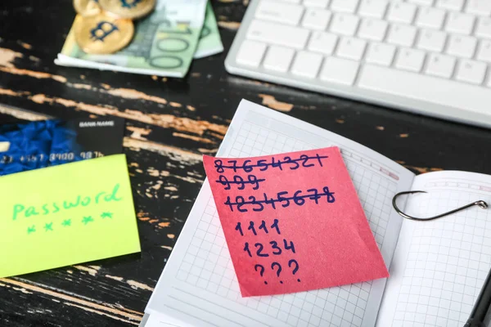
What's the range from the camera to the spot at x=389, y=279? No need to be exact. Say it as you would aloud. Forty-one centimetres
How far does the camera sit from the gold bitcoin coin at x=103, y=33? No need to be exact. Say it as you would aloud. Fifty-one centimetres
Order the pink sticky note at x=292, y=222 and the keyboard key at x=277, y=33 by distance to the camera: which is closest? The pink sticky note
Can you measure the pink sticky note at x=292, y=222 to the gold bitcoin coin at x=103, y=33? No need to be exact. Say it as you would aloud. Eighteen centimetres
How far into the scene is the spot at x=371, y=92, counting from the camera? No need to be exact. Say it as you would aloud. Forty-seven centimetres
What's the depth to the spot at x=132, y=136? No need to be exact. Say it as you would aloud. Forty-eight centimetres
